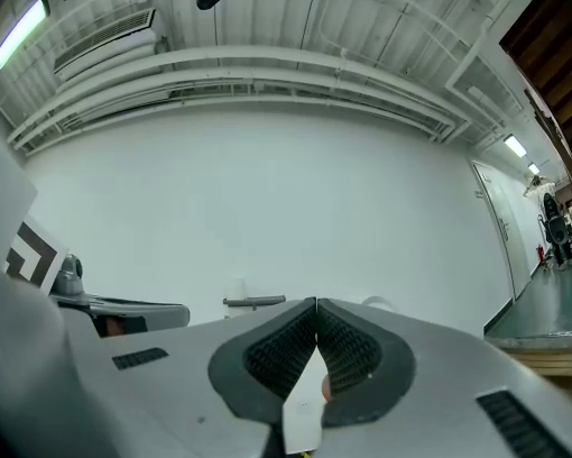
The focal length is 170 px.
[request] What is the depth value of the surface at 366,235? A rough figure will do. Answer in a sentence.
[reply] The depth is 1073 mm.
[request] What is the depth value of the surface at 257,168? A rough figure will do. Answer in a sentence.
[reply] The depth is 1154 mm.
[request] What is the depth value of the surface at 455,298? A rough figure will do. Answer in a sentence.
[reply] The depth is 964 mm.
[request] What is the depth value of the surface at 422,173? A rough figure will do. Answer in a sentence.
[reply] The depth is 1334 mm.
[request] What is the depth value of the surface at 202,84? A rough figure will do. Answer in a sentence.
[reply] The depth is 1148 mm.
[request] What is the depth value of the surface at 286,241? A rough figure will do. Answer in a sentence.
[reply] The depth is 1015 mm.
